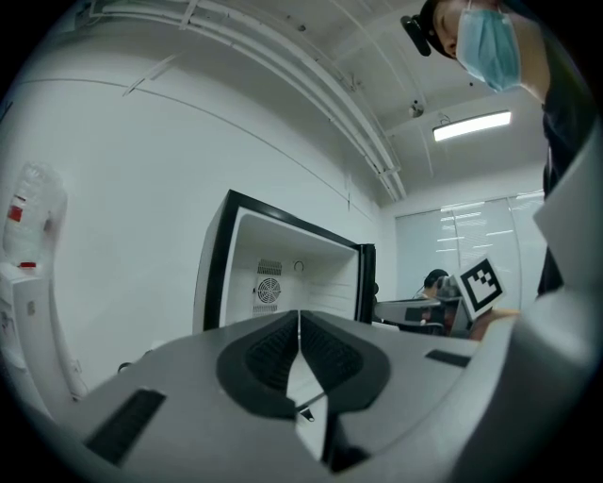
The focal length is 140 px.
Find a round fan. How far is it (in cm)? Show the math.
Position in the image: (268, 291)
Edge pixels: (268, 278), (268, 303)
Span in pixels = 303 − 278 = 25 px
True span ≈ 8.0 cm
Depth = focal length × true span / span in pixels = 140 × 8.0 / 25 = 44.8 cm
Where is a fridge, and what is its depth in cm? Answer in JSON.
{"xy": [267, 262], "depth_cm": 45.3}
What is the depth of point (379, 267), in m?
2.357
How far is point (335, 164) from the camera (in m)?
1.733
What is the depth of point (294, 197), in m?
1.194
